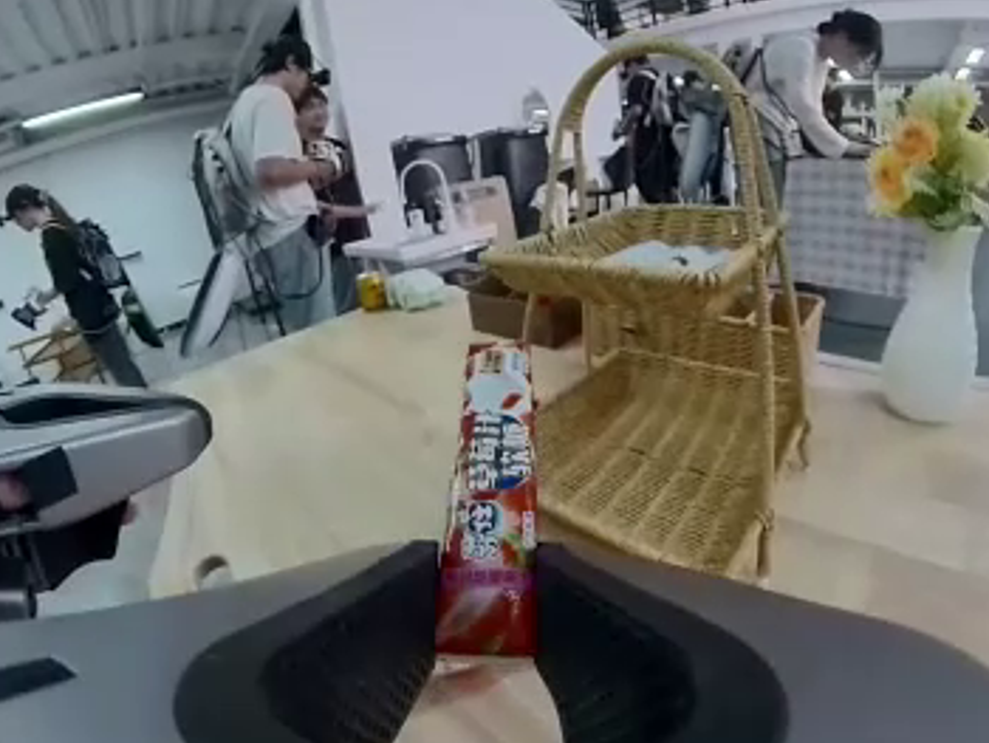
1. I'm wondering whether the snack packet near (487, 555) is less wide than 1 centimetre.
nope
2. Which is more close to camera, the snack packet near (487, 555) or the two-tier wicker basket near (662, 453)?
the snack packet
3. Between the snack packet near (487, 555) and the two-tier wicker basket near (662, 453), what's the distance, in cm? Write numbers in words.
thirty centimetres
